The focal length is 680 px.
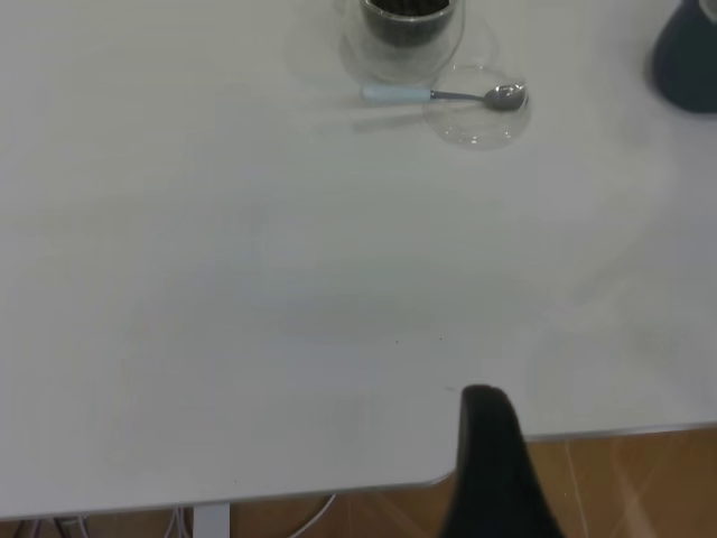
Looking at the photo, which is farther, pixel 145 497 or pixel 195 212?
pixel 195 212

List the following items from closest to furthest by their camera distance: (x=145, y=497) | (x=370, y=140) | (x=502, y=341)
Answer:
(x=145, y=497)
(x=502, y=341)
(x=370, y=140)

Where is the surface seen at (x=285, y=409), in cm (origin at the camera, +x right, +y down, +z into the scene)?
(-5.6, 9.2, 47.2)

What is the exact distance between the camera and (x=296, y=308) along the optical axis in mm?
503

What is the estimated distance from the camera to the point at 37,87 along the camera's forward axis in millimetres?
579

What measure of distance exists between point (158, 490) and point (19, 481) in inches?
3.52

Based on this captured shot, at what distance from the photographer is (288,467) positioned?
45.6 cm

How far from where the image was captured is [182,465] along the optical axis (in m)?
0.46

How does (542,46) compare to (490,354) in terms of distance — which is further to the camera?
(542,46)

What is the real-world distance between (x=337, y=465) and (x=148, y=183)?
26.6 centimetres

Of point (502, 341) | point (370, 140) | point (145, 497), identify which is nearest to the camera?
point (145, 497)

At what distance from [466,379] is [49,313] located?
0.30m

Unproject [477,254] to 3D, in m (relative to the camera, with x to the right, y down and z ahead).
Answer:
(0.086, -0.017, 0.526)

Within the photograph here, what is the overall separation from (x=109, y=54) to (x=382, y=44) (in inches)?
9.34

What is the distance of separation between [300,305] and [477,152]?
19.6 cm

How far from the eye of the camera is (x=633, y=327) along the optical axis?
0.51 meters

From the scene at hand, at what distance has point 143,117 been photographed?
0.57 m

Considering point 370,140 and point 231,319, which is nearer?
point 231,319

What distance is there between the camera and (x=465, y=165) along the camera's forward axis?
1.838ft

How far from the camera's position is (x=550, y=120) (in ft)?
1.91

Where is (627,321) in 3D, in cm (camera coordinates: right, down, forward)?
(19.2, 3.3, 50.7)

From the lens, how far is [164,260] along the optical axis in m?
0.52

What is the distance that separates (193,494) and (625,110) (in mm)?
458
